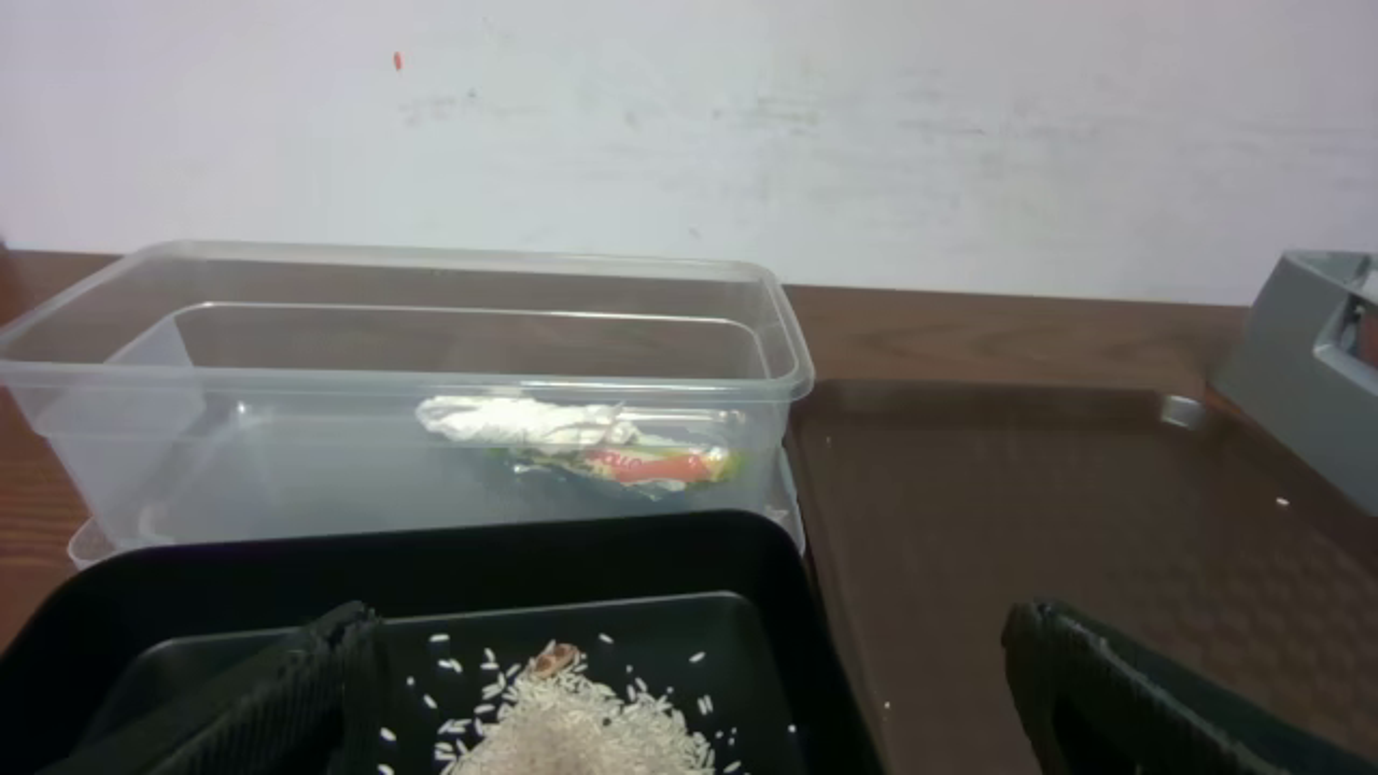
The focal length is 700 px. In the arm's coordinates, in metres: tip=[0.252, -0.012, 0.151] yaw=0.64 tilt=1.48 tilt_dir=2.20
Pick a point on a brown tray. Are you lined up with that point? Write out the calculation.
Brown tray: pixel (1013, 506)
Spot straight below the gripper: below the picture
Offset right in the picture ≈ 0.184 m
Offset up in the picture ≈ 0.224 m
Picture right, in the arm's axes = (cos(yaw), sin(yaw)) = (cos(0.64), sin(0.64)) = (0.802, 0.597)
Picture up, in the arm's axes = (-sin(yaw), cos(yaw)) = (-0.597, 0.802)
Move = offset right × picture right + offset up × picture up = 0.184 × (0.802, 0.597) + 0.224 × (-0.597, 0.802) = (0.014, 0.289) m
Goal = tip + move = (0.252, -0.012) + (0.014, 0.289) = (0.266, 0.277) m
Length of the move = √(0.014² + 0.289²) = 0.289 m
Lined up (within 0.02 m)? 0.289 ≥ 0.02, so no
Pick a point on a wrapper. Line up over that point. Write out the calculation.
Wrapper: pixel (565, 438)
Spot straight below the gripper: below the picture
Offset right in the picture ≈ -0.045 m
Offset up in the picture ≈ 0.167 m
Picture right, in the arm's axes = (cos(yaw), sin(yaw)) = (cos(0.64), sin(0.64)) = (0.802, 0.597)
Picture up, in the arm's axes = (-sin(yaw), cos(yaw)) = (-0.597, 0.802)
Move = offset right × picture right + offset up × picture up = -0.045 × (0.802, 0.597) + 0.167 × (-0.597, 0.802) = (-0.136, 0.107) m
Goal = tip + move = (0.252, -0.012) + (-0.136, 0.107) = (0.116, 0.095) m
Length of the move = √((-0.136)² + 0.107²) = 0.173 m
Lined up before moving (within 0.02 m)? 0.173 ≥ 0.02, so no
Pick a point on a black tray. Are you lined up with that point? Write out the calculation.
Black tray: pixel (261, 580)
Spot straight below the gripper: below the picture
Offset right in the picture ≈ -0.159 m
Offset up in the picture ≈ 0.130 m
Picture right, in the arm's axes = (cos(yaw), sin(yaw)) = (cos(0.64), sin(0.64)) = (0.802, 0.597)
Picture up, in the arm's axes = (-sin(yaw), cos(yaw)) = (-0.597, 0.802)
Move = offset right × picture right + offset up × picture up = -0.159 × (0.802, 0.597) + 0.130 × (-0.597, 0.802) = (-0.205, 0.009) m
Goal = tip + move = (0.252, -0.012) + (-0.205, 0.009) = (0.047, -0.003) m
Length of the move = √((-0.205)² + 0.009²) = 0.205 m
Lined up (within 0.02 m)? 0.205 ≥ 0.02, so no
